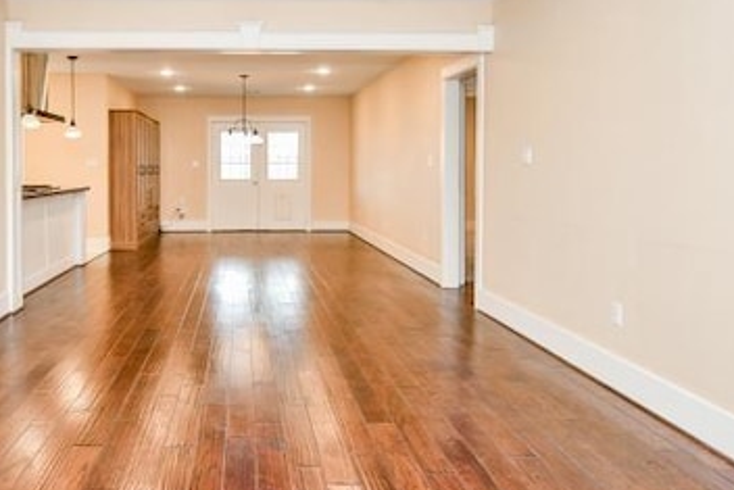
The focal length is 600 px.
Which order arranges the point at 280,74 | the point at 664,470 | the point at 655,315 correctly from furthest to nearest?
1. the point at 280,74
2. the point at 655,315
3. the point at 664,470

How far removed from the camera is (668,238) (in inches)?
122

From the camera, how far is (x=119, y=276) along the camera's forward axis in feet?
20.1

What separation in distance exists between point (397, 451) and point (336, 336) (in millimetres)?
1663

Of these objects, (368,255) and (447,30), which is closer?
(447,30)

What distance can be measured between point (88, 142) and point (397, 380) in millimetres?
5883

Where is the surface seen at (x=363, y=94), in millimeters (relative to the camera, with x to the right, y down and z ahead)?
(-83, -2398, 9436)

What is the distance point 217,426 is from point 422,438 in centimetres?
89

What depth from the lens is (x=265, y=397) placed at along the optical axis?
10.1 ft

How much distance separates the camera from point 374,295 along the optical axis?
5.64m

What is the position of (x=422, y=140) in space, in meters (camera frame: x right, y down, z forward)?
(0.56, -1.14, 6.57)

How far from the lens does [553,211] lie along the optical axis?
13.5 feet

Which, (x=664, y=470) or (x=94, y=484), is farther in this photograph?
(x=664, y=470)

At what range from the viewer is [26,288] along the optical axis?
16.7 ft

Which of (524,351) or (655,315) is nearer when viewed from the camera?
(655,315)

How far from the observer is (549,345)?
165 inches

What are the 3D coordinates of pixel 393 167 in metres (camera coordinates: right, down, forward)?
(0.29, -1.02, 7.83)

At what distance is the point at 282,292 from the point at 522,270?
213 centimetres

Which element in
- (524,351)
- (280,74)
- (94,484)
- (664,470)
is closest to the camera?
(94,484)

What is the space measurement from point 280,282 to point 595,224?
128 inches

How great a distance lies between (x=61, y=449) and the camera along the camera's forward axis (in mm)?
2411

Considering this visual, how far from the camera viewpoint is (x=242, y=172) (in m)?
10.4

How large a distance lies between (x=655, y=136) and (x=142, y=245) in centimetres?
701
